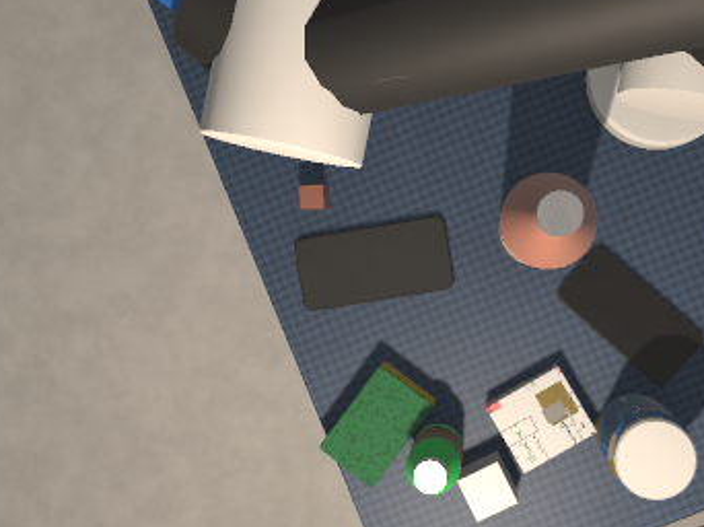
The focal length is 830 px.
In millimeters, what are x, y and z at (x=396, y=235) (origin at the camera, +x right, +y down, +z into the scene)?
(45, -28, 838)

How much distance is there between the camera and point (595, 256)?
0.804 metres

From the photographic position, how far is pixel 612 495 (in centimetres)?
81.1

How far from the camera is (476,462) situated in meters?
0.828

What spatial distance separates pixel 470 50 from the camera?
444 millimetres

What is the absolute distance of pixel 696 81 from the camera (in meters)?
0.583

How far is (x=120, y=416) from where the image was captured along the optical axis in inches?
66.53

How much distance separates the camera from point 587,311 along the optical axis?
2.644 ft

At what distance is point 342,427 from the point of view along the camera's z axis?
0.818 meters

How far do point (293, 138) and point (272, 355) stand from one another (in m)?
1.170

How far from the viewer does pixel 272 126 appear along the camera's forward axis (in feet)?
1.636

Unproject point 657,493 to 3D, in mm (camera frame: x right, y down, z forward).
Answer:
(262, 198, 692)

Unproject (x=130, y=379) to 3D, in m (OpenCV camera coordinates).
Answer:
(-0.432, 0.229, 1.685)
